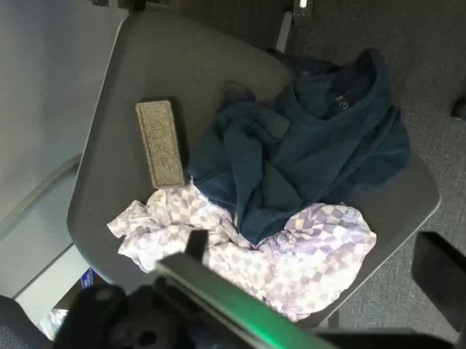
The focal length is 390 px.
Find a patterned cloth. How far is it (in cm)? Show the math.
Pixel: (295, 270)
Edge pixels: (114, 235), (359, 268)
Span in pixels = sqrt((359 - 114)**2 + (268 - 235)**2) = 247 px
True span ~ 37.2 cm
Distance = focal length * true span / span in pixels = 390 * 37.2 / 247 = 58.7 cm
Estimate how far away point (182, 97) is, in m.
0.512
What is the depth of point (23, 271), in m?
0.768
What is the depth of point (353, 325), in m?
1.582
